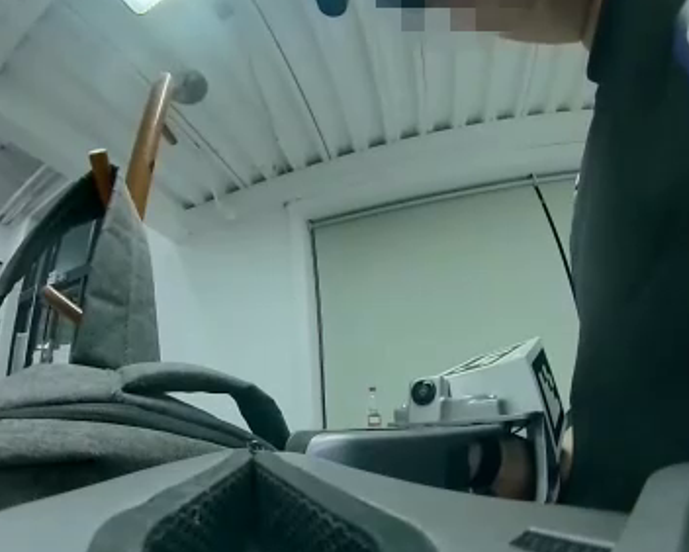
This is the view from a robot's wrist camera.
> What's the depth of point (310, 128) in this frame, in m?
~1.919 m
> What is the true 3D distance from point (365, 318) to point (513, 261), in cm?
~111.0 cm
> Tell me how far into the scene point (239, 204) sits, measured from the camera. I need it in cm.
~233.4 cm
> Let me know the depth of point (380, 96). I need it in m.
~1.761 m
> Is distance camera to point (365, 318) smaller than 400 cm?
yes
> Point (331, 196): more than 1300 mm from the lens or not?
yes
